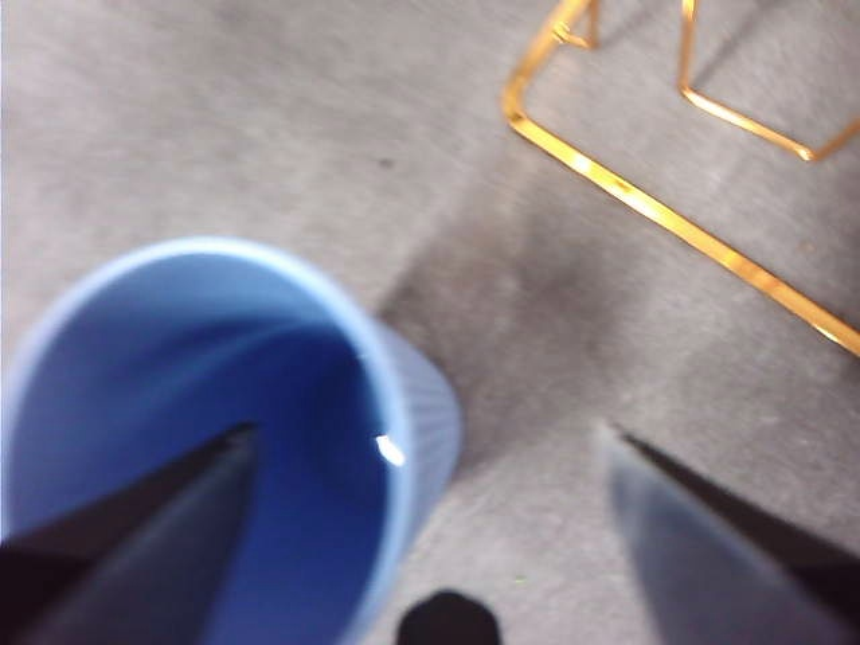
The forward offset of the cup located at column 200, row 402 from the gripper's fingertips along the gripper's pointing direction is 2.3 centimeters.
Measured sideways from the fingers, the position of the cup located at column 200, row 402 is 6.1 centimeters left.
